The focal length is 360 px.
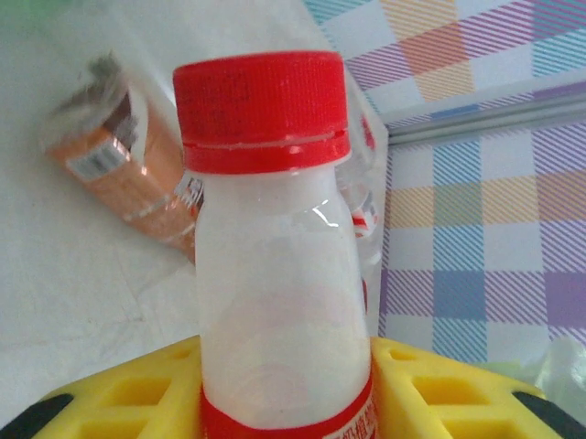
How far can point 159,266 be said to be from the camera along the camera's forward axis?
10.42 inches

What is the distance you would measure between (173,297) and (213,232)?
0.763 ft

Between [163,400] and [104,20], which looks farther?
[104,20]

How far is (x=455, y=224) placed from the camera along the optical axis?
695 mm

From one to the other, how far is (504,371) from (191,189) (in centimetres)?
36.7

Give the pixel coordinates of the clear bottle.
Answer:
[285, 302]

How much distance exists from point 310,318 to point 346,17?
22.19 inches

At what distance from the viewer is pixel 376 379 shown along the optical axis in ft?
0.249

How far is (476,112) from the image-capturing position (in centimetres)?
70.2

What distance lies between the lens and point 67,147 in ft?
0.558

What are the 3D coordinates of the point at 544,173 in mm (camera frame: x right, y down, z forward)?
(462, -85, 641)

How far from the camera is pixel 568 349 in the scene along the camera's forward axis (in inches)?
13.45

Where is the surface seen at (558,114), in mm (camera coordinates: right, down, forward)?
(488, -191, 640)

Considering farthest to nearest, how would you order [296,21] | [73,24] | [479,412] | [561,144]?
[561,144] → [296,21] → [73,24] → [479,412]

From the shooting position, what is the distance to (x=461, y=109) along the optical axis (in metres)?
0.705

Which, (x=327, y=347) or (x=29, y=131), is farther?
(x=29, y=131)

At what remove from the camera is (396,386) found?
0.066 meters

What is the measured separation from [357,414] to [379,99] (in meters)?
0.701
